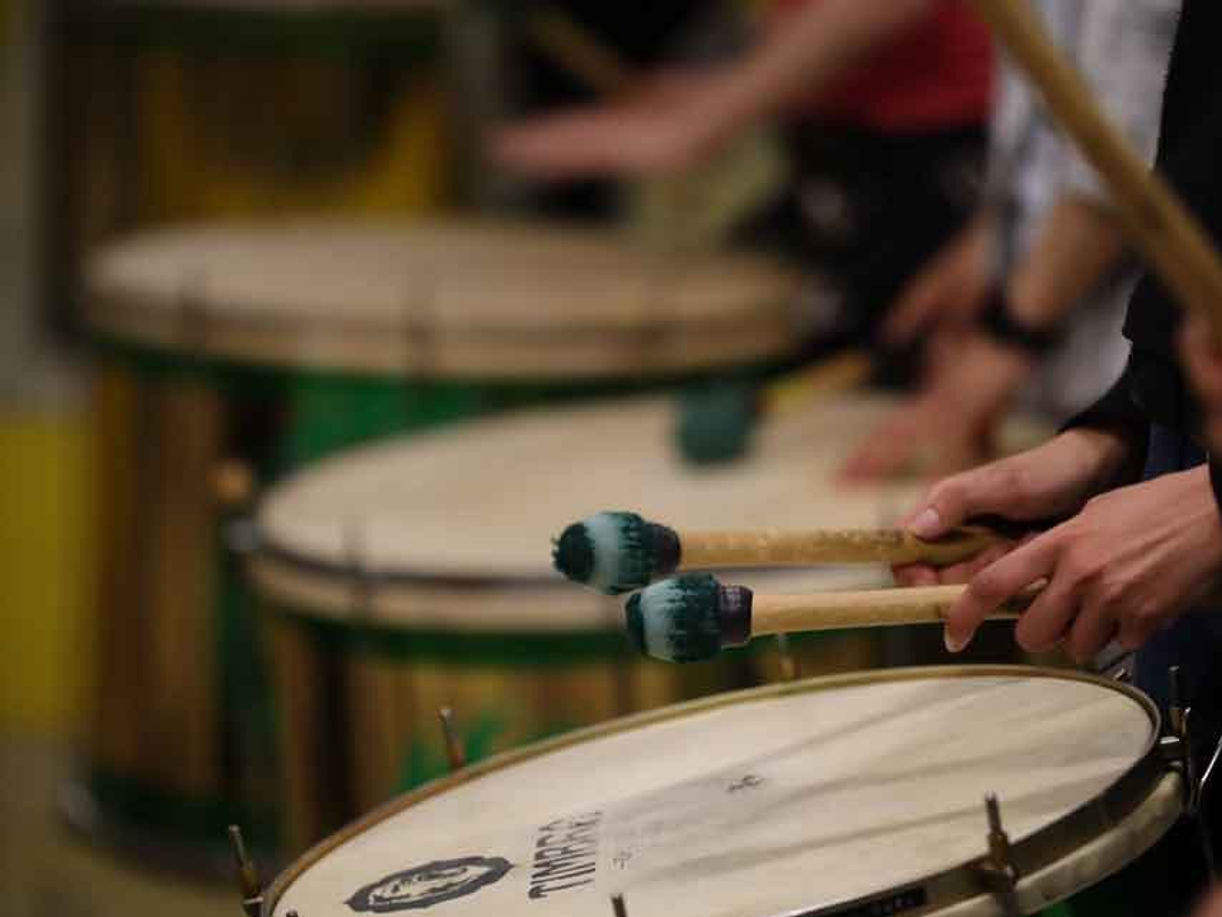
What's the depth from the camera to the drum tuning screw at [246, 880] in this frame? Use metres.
1.83 m
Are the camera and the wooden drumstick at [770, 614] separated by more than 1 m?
Yes
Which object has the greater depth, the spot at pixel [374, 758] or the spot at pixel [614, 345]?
The spot at pixel [614, 345]
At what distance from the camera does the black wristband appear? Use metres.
2.64 m
